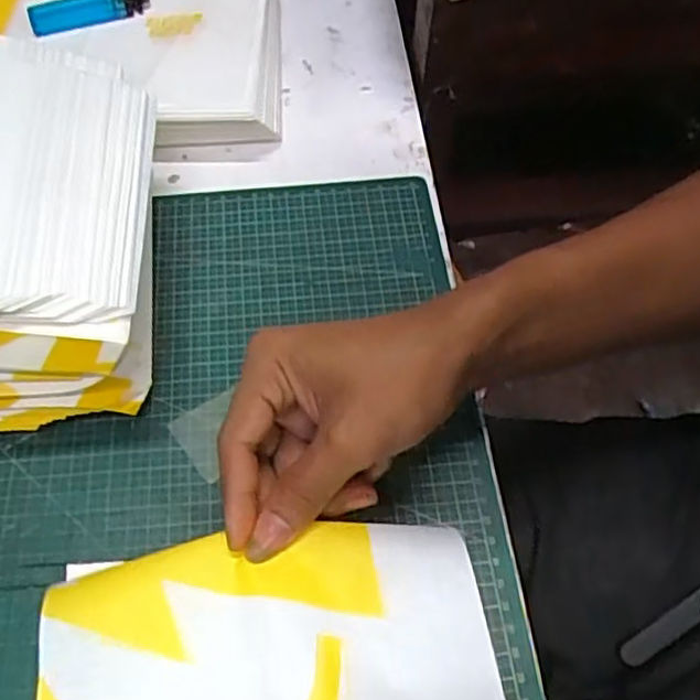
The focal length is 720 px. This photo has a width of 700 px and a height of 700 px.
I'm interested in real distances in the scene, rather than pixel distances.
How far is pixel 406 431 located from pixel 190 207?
240 mm

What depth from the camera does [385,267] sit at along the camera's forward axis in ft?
1.403

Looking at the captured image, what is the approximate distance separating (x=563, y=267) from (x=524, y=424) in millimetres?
189

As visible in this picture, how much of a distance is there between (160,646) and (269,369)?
0.389ft

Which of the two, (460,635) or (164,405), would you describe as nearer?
(460,635)

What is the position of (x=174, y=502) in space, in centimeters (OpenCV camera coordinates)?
(-8.7, 7.5, 34.5)

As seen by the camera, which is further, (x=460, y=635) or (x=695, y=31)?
(x=695, y=31)

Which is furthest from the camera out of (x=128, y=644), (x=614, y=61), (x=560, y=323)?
(x=614, y=61)

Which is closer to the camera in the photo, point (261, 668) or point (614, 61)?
point (261, 668)

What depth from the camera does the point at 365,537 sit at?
30.2 centimetres

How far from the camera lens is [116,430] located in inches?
14.32

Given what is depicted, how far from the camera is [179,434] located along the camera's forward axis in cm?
36.3

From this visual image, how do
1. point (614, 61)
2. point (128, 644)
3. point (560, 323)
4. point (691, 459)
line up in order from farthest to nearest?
point (614, 61) > point (691, 459) > point (560, 323) > point (128, 644)

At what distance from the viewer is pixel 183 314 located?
40.7 centimetres

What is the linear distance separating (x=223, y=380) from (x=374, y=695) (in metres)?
0.180

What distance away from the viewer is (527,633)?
12.42 inches

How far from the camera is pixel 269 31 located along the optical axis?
1.717ft

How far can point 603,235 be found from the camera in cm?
34.6

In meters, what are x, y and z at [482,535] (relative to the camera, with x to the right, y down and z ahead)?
(0.062, 0.087, 0.339)

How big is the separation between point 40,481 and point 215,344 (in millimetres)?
117

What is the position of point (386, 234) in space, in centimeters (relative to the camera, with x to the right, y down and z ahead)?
(2.1, -7.0, 44.2)

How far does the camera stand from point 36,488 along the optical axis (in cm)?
34.7

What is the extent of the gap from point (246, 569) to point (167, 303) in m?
0.177
